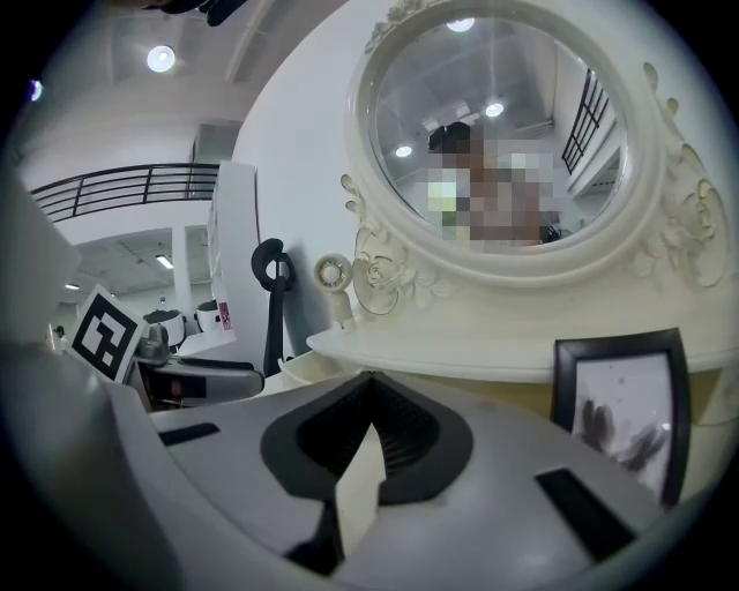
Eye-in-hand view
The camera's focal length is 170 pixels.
Operator: What distance is the spot at pixel (228, 194) from the camera at (inches)?
Robot: 33.6 inches
Operator: Which one's further back, the spot at pixel (292, 219) or the spot at pixel (314, 360)?
Robot: the spot at pixel (292, 219)
Operator: Which is more close to camera, the spot at pixel (350, 167) or the spot at pixel (261, 149)?
Robot: the spot at pixel (350, 167)
